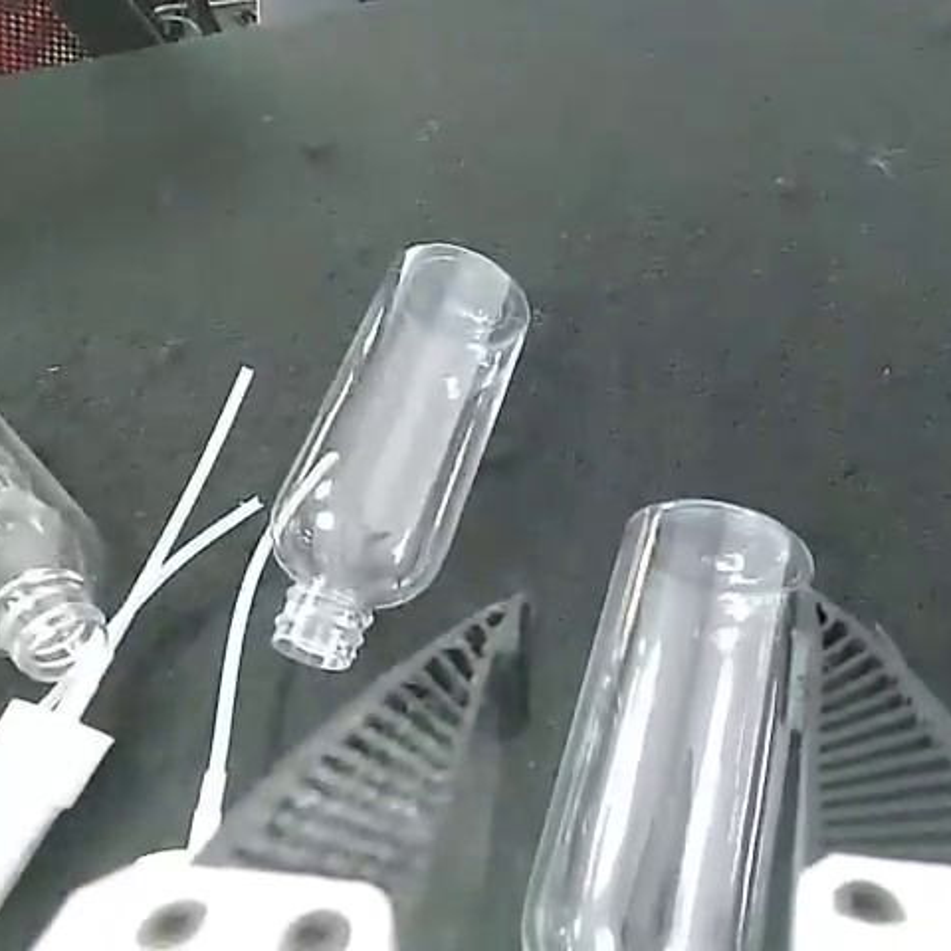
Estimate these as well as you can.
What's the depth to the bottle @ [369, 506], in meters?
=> Roughly 0.202 meters.
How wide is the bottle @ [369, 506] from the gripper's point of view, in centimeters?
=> About 4.0 centimeters across.
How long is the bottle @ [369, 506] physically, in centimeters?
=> Approximately 10.9 centimeters.
